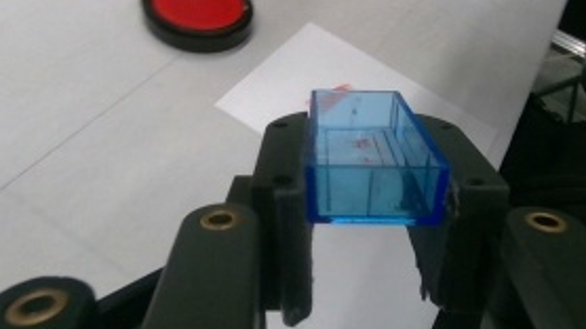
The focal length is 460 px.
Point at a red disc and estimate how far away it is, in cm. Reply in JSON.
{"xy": [197, 1], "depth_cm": 28.7}
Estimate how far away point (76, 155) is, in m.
0.224
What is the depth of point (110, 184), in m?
0.219
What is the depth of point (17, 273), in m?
0.188
